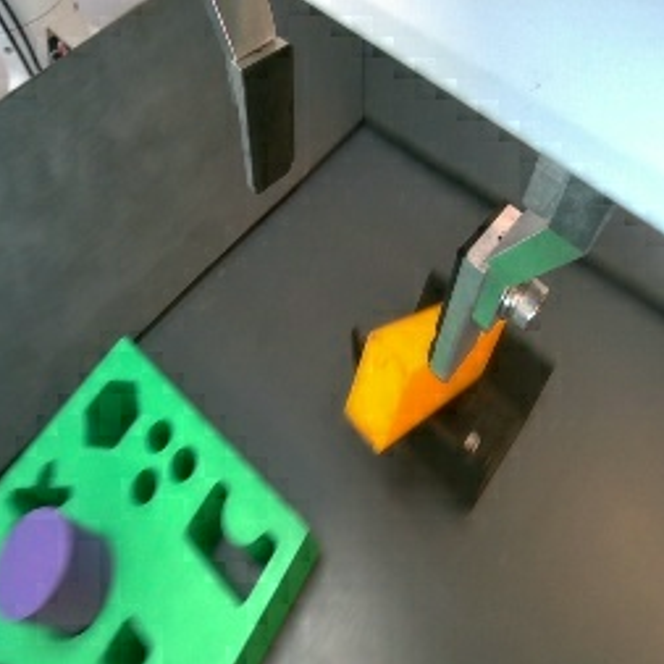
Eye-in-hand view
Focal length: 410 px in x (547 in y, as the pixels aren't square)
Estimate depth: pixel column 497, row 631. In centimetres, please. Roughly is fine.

In this image, the depth of pixel column 497, row 631 is roughly 29 centimetres.

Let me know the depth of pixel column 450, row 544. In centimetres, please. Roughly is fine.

The camera sees pixel column 450, row 544 at a depth of 31 centimetres.

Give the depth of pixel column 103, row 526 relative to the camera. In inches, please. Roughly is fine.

From the viewpoint of this photo, pixel column 103, row 526 is 12 inches away.

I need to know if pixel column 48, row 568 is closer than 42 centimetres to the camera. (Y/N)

Y.

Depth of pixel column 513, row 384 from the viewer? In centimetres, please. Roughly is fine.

Seen from the camera, pixel column 513, row 384 lies at a depth of 35 centimetres.

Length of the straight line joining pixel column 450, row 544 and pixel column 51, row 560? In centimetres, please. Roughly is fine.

The straight-line distance between pixel column 450, row 544 and pixel column 51, row 560 is 27 centimetres.

